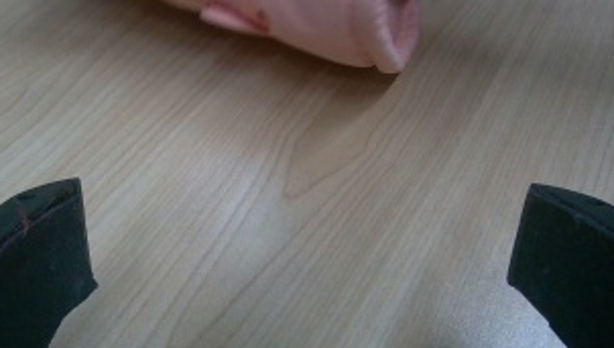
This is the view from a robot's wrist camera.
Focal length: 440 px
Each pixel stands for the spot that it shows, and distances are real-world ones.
How far is the point at (566, 165) from the point at (196, 296)?

12.2 centimeters

What's the as-the-crow-flies distance from the point at (545, 135) to the point at (253, 9)?

11.0 centimeters

The point at (527, 239) and the point at (151, 171): distance?

11.5 centimeters

Is it the case that the point at (118, 300) lies farther from the camera than the point at (566, 165)?

no

18 centimeters: is the point at (527, 239) farther than that from the camera?

no

how far away is the point at (196, 296) from the camera in this shot

12.2 centimeters

For this image, determine the depth of the point at (545, 135).

15.7 centimeters

